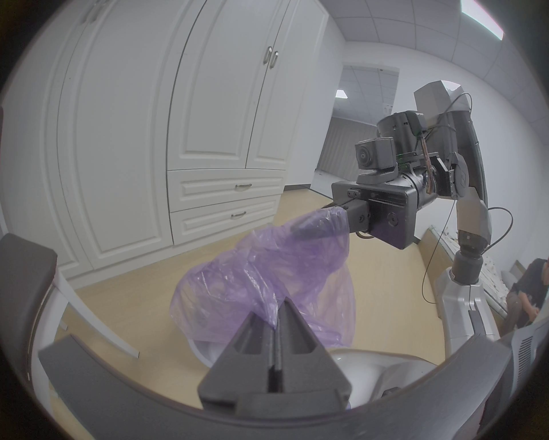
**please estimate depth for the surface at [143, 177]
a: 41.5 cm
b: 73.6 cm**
a

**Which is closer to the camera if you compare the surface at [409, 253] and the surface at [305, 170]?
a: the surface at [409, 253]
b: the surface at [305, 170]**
a

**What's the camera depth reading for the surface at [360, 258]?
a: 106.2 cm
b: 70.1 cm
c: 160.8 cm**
a

